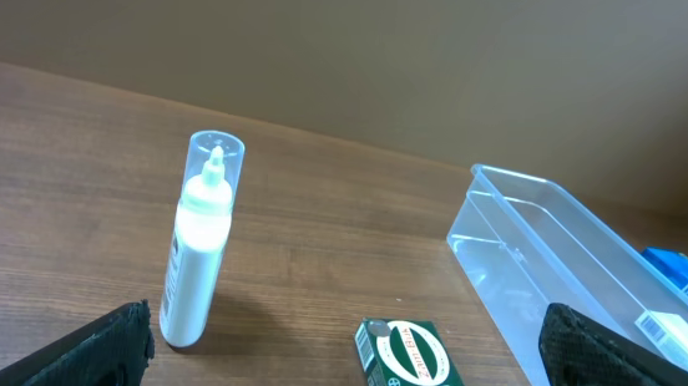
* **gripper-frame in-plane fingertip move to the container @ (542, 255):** right by 166 millimetres and down by 138 millimetres
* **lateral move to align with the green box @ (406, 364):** right by 40 millimetres
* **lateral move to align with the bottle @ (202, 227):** left by 79 millimetres
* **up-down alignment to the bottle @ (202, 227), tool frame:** down by 47 millimetres
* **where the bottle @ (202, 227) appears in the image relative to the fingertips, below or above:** above
